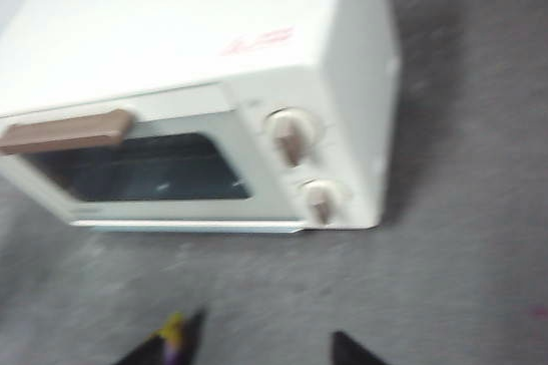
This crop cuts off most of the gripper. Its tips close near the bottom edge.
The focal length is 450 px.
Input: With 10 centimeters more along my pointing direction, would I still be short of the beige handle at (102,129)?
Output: Yep.
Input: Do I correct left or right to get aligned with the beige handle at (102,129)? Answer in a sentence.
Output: To center on the beige handle at (102,129), the arm must translate left.
